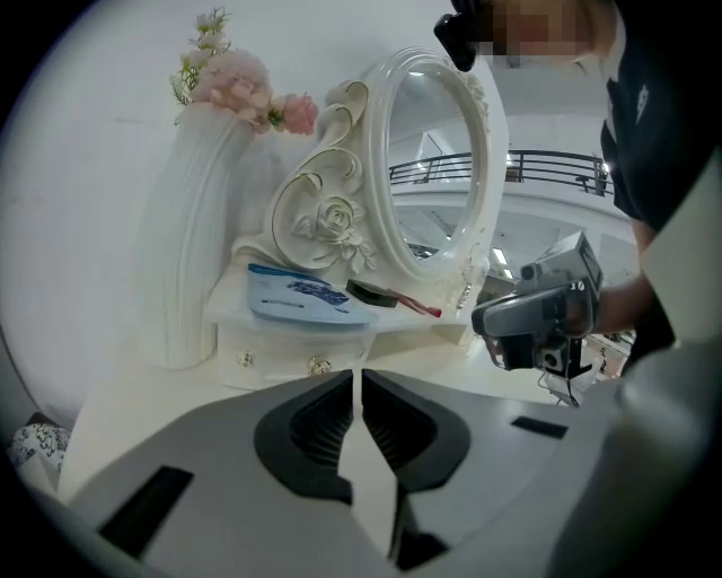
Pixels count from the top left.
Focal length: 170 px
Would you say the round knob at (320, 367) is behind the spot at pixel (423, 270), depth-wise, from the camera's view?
No.
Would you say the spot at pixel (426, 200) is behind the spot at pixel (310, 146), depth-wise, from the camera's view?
Yes.
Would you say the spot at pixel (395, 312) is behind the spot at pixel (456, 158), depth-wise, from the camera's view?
No.
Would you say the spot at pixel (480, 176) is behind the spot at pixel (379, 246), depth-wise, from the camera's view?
Yes.
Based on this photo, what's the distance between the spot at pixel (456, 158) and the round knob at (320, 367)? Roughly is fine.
4.86 metres.
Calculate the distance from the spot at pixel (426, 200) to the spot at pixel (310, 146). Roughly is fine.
3.89 metres.
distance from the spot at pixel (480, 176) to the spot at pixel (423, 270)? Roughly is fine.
0.46 metres.
